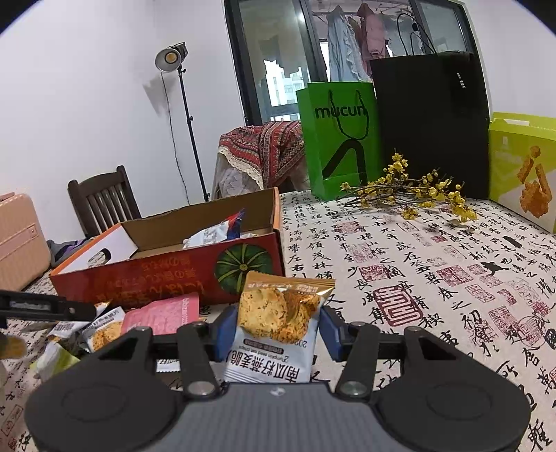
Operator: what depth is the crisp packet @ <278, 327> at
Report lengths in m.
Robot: 0.131 m
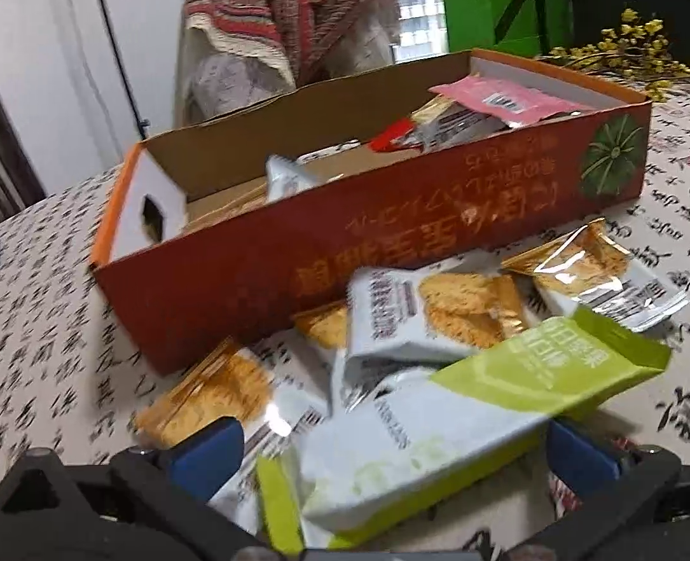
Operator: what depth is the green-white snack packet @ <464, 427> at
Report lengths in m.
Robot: 0.136 m
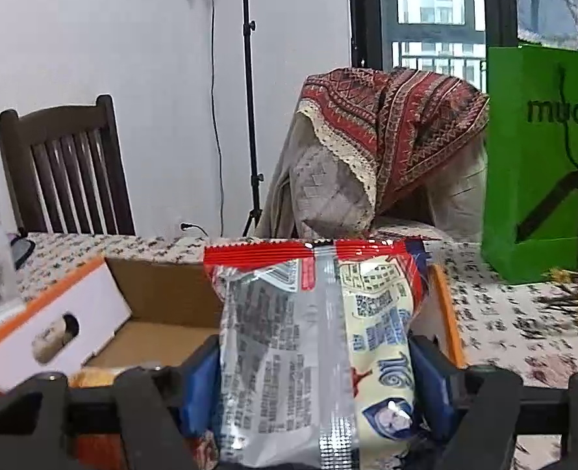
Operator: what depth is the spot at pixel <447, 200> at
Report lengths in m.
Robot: 1.193 m
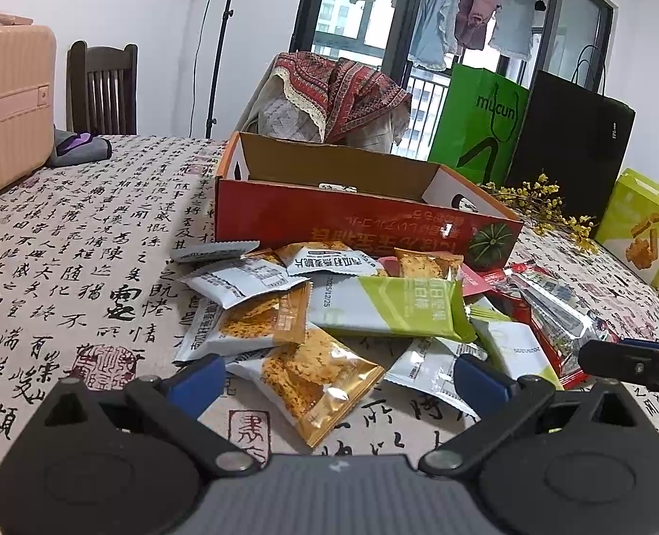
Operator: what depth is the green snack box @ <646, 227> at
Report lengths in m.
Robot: 0.525 m
